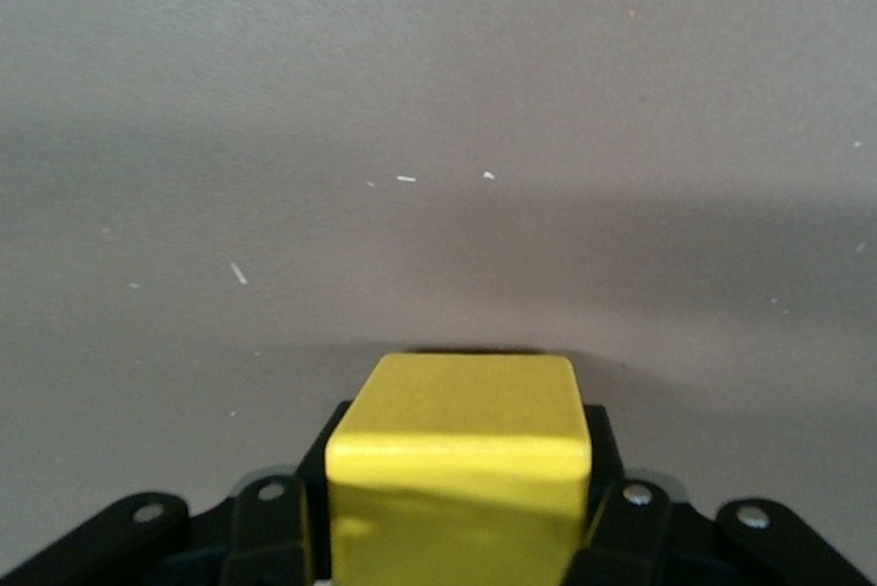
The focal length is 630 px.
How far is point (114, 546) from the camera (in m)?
0.099
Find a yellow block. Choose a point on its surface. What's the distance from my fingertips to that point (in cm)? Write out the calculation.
Where the fingertips would meet: pixel (476, 439), depth ≈ 16.4 cm
Yellow block: pixel (457, 456), depth ≈ 11.7 cm
Forward = object depth - fingertip depth = 11.7 - 16.4 = -4.7 cm
Right of the fingertips ≈ 0.0 cm
Down from the fingertips ≈ -1.4 cm
Total distance = √(forward² + right² + down²) = √((-4.7)² + 0.0² + (-1.4)²) = 4.9 cm
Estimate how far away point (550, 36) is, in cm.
16.0
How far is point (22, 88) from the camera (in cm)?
16.7
